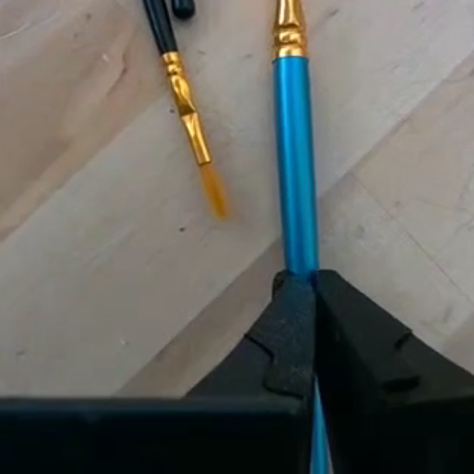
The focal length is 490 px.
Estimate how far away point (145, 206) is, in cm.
10.9
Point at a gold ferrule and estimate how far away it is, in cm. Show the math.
Location: (187, 112)
Edges: (170, 52), (202, 164)
Span in pixels = sqrt((202 - 170)^2 + (164 - 52)^2) = 116 px
Real span ≈ 2.6 cm
Distance = focal length * real span / span in pixels = 490 * 2.6 / 116 = 11.0 cm
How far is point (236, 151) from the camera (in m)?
0.110
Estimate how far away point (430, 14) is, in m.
0.114
